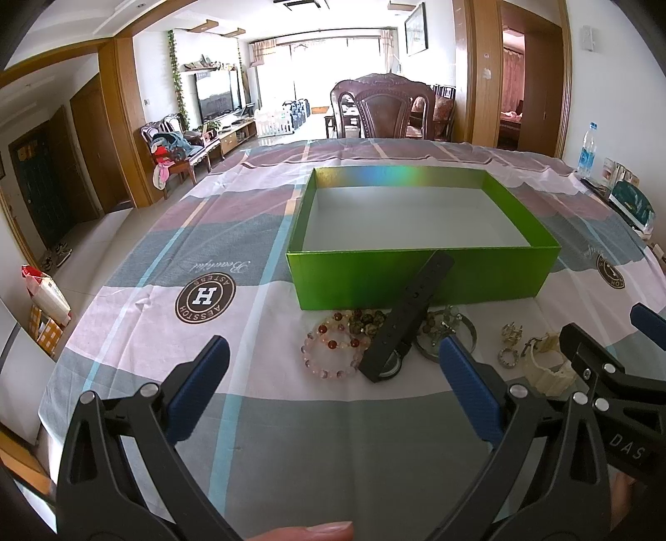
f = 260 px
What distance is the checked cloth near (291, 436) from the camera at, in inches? Maybe 6.2 inches.
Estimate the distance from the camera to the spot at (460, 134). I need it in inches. It's about 79.8 inches away.
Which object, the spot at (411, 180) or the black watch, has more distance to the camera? The spot at (411, 180) is the more distant one.
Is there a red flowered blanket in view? nope
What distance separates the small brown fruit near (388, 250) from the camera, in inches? I can't tell, because I don't see any small brown fruit.
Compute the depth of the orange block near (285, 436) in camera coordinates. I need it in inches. I can't see the orange block here.
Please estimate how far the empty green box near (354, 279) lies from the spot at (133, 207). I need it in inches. approx 147.2 inches
